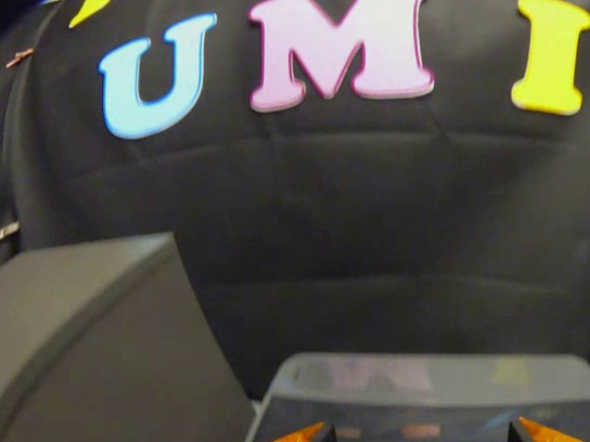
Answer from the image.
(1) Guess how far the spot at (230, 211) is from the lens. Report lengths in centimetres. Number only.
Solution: 75.9
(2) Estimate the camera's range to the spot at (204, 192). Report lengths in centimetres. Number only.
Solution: 76.0
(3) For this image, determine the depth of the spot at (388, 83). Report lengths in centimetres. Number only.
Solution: 59.2
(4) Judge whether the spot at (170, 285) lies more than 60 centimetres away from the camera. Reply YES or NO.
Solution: NO
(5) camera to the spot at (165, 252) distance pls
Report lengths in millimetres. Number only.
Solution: 294
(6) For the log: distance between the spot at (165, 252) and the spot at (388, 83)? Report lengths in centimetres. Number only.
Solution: 50.5
